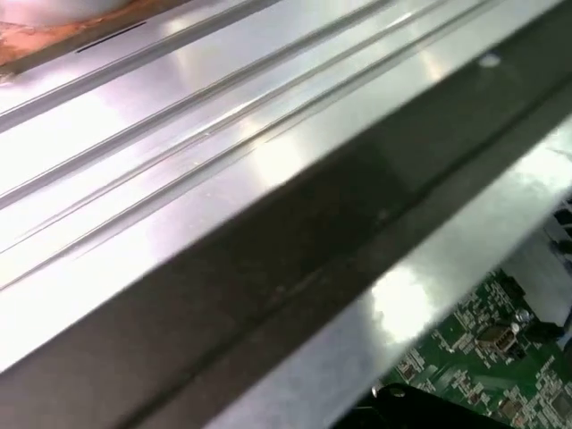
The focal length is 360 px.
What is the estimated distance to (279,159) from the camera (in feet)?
0.719

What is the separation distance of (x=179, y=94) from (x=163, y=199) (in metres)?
0.067

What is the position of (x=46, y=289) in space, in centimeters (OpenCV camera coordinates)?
(-12.2, 3.6, 18.0)

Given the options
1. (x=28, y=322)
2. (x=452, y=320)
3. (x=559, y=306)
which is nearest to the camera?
(x=28, y=322)

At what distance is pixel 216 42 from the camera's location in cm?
22.6

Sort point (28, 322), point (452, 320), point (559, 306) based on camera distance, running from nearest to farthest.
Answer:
point (28, 322)
point (452, 320)
point (559, 306)

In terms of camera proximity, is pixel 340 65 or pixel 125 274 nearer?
pixel 125 274

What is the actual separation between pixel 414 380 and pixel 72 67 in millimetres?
258

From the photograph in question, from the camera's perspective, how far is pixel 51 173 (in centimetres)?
19.1

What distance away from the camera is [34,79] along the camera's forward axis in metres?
0.197

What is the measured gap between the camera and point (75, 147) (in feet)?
0.643

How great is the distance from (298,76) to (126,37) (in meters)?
0.109

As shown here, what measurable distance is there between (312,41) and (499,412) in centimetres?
25.4

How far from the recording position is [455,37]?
0.268m

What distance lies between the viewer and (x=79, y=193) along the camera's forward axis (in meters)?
0.192

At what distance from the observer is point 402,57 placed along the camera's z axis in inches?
10.05

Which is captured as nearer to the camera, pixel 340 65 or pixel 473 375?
pixel 473 375

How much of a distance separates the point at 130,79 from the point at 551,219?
0.286 meters

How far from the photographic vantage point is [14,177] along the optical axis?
0.186 metres

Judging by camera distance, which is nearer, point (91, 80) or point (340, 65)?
point (91, 80)

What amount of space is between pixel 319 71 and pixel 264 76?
0.039 meters

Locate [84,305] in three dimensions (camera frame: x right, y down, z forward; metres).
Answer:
(-0.103, 0.044, 0.180)

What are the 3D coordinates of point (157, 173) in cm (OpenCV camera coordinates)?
(-7.3, -2.6, 20.3)
